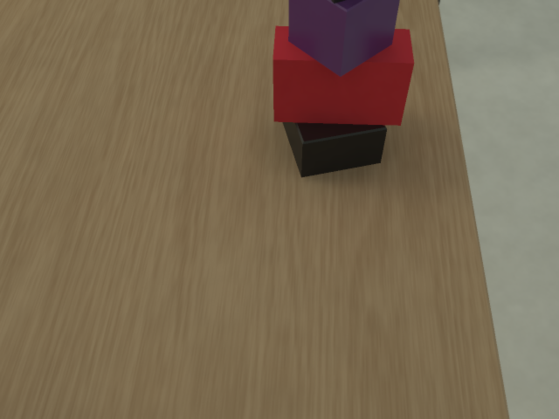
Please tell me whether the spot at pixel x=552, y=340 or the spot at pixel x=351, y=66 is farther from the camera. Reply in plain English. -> The spot at pixel x=552, y=340 is farther.
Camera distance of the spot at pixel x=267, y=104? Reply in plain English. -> Roughly 44.8 centimetres.
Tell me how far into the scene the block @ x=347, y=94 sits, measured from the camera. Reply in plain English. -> Around 36.6 centimetres.
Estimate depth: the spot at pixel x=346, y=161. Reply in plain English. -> Its depth is about 40.1 centimetres.
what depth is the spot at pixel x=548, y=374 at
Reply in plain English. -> Maybe 110.5 centimetres.
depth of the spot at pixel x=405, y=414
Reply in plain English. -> The depth is 30.7 centimetres.
